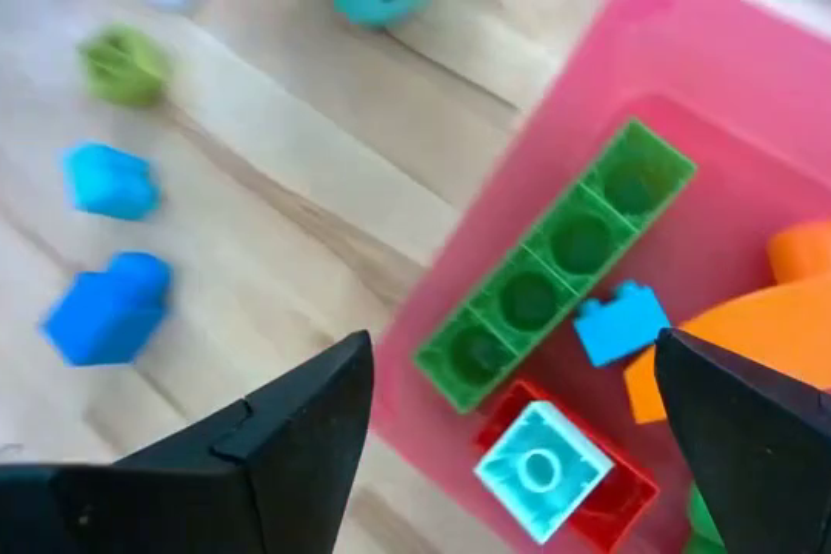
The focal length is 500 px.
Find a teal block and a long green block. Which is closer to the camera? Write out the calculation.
Teal block: pixel (537, 456), depth ≈ 16.6 cm
Long green block: pixel (553, 265), depth ≈ 19.6 cm
Comparison: 16.6 < 19.6
Answer: teal block
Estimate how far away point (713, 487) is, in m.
0.086
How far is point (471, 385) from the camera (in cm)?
20.0
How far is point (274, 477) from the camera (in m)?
0.063
